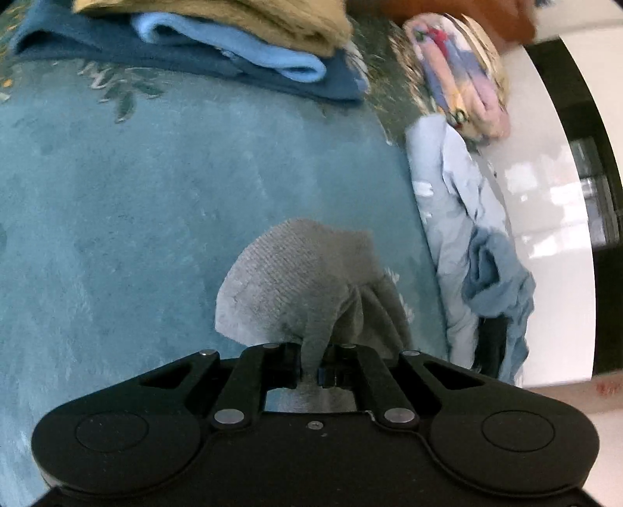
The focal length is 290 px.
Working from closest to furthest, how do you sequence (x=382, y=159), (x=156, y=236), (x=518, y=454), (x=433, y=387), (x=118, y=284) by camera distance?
(x=518, y=454)
(x=433, y=387)
(x=118, y=284)
(x=156, y=236)
(x=382, y=159)

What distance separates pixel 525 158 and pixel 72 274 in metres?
1.84

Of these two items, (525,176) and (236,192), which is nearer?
(236,192)

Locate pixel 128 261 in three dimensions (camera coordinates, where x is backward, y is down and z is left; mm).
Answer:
(-141, 2, 108)

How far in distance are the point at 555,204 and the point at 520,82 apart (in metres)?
0.74

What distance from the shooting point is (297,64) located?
0.23 meters

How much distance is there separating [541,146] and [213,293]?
1794mm

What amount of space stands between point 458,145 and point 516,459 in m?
0.50

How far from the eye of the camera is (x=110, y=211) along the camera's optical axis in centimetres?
13.6

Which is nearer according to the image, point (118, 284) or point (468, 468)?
point (468, 468)

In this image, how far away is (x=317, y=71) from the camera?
25.1cm

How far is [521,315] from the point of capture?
51.7 cm

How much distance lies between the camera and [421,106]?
0.65 metres

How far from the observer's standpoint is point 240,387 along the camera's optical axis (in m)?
0.07

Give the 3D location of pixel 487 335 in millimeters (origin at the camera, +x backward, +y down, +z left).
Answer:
(-424, 132, -294)

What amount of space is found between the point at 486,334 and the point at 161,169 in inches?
19.99

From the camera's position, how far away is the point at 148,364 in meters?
0.14

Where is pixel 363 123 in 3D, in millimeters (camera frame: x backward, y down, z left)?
(-383, -194, -69)

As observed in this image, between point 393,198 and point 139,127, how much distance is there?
1.107 ft

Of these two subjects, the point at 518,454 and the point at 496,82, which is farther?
the point at 496,82

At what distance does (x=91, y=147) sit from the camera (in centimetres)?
12.7

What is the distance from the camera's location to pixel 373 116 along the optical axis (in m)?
0.41

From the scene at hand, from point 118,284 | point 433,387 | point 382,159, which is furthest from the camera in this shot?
point 382,159
